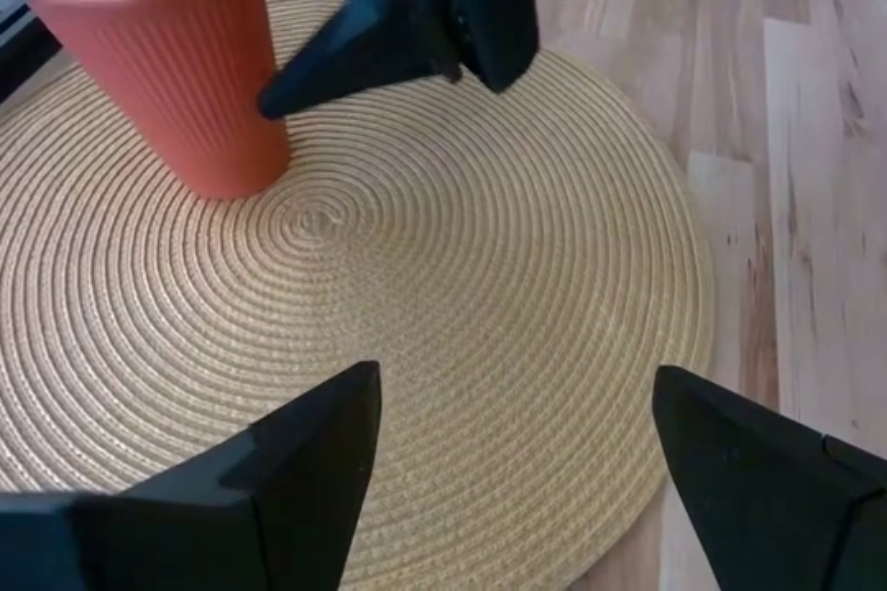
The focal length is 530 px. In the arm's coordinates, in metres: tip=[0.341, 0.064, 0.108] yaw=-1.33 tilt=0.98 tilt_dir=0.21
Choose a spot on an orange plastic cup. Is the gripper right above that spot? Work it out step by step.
Orange plastic cup: pixel (174, 54)
Going straight down, the gripper lands at: (495, 519)
Gap right in the image ~ -0.119 m
Gap up in the image ~ 0.131 m
Image right, in the arm's axes = (cos(yaw), sin(yaw)) = (cos(-1.33), sin(-1.33)) = (0.238, -0.971)
Image up, in the arm's axes = (-sin(yaw), cos(yaw)) = (0.971, 0.238)
Move = gap right * image right + gap up * image up = -0.119 * (0.238, -0.971) + 0.131 * (0.971, 0.238) = (0.099, 0.147) m
New position = tip + move = (0.341, 0.064) + (0.099, 0.147) = (0.440, 0.211) m
Distance to move = sqrt(0.099**2 + 0.147**2) = 0.177 m
Lined up (within 0.02 m)? 0.177 >= 0.02, so no
